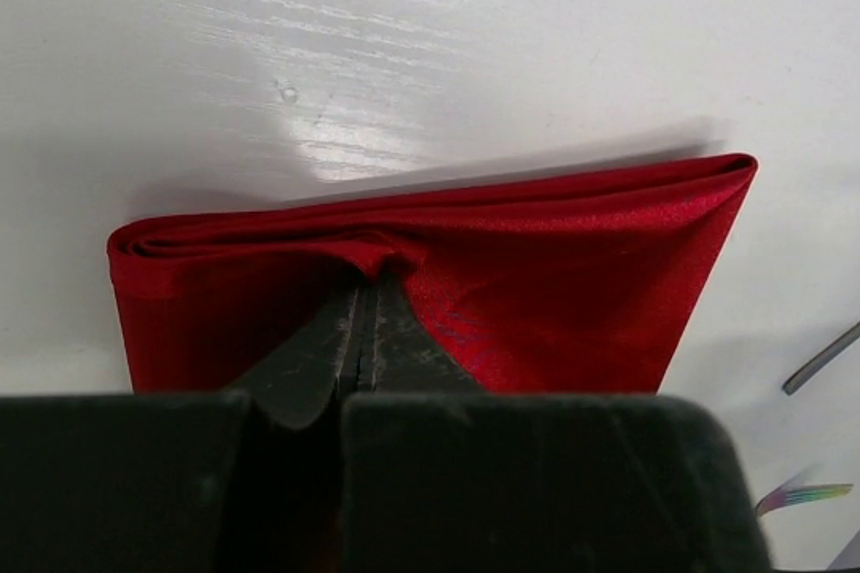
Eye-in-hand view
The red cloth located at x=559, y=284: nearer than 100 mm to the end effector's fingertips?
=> Yes
